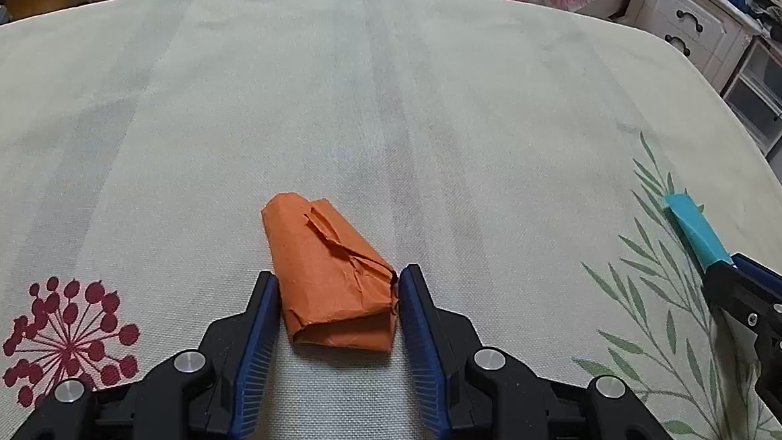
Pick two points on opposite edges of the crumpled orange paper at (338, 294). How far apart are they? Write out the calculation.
True size ≈ 4.7 cm
Endpoints: (318, 199), (351, 349)
Size in pixels = sqrt((351 - 318)^2 + (349 - 199)^2) = 154 px
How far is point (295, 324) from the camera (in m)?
0.110
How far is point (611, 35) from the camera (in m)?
0.266
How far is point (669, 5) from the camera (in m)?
1.072
